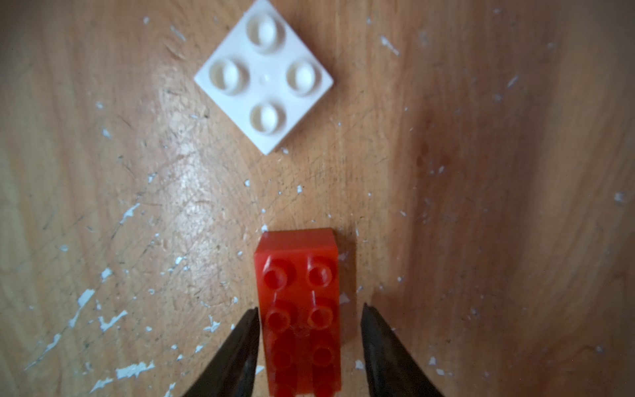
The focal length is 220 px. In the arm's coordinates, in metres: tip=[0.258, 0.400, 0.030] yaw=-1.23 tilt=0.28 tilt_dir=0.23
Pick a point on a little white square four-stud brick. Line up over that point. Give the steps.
Little white square four-stud brick: at (264, 75)
Where the gripper would land: (312, 320)
Error right in the picture ≈ -0.016 m
Error up in the picture ≈ 0.089 m
Picture right, in the arm's axes = (cos(yaw), sin(yaw)) = (cos(-1.23), sin(-1.23)) = (0.334, -0.942)
Picture up, in the arm's axes = (-sin(yaw), cos(yaw)) = (0.942, 0.334)
Move = error right × picture right + error up × picture up = -0.016 × (0.334, -0.942) + 0.089 × (0.942, 0.334) = (0.078, 0.045) m
Goal = tip + move = (0.258, 0.400) + (0.078, 0.045) = (0.336, 0.445) m
Distance to move = √(0.078² + 0.045²) = 0.090 m
Lined up already (within 0.02 m)? 0.090 ≥ 0.02, so no
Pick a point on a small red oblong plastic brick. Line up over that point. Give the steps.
Small red oblong plastic brick: at (297, 271)
Where the gripper would land: (312, 320)
Error right in the picture ≈ -0.006 m
Error up in the picture ≈ 0.025 m
Picture right, in the arm's axes = (cos(yaw), sin(yaw)) = (cos(-1.23), sin(-1.23)) = (0.334, -0.942)
Picture up, in the arm's axes = (-sin(yaw), cos(yaw)) = (0.942, 0.334)
Move = error right × picture right + error up × picture up = -0.006 × (0.334, -0.942) + 0.025 × (0.942, 0.334) = (0.022, 0.014) m
Goal = tip + move = (0.258, 0.400) + (0.022, 0.014) = (0.280, 0.414) m
Distance to move = √(0.022² + 0.014²) = 0.026 m
Lined up already (within 0.02 m)? 0.026 ≥ 0.02, so no
